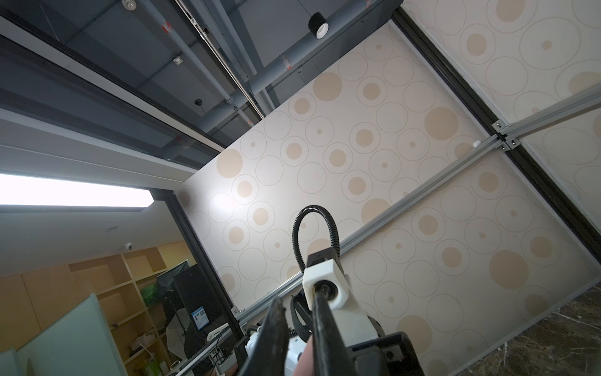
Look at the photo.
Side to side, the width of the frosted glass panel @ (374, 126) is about 50 cm.
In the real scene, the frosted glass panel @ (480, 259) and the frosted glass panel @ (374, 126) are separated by 51 cm, point to point.
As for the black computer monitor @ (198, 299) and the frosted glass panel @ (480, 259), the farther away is the black computer monitor.
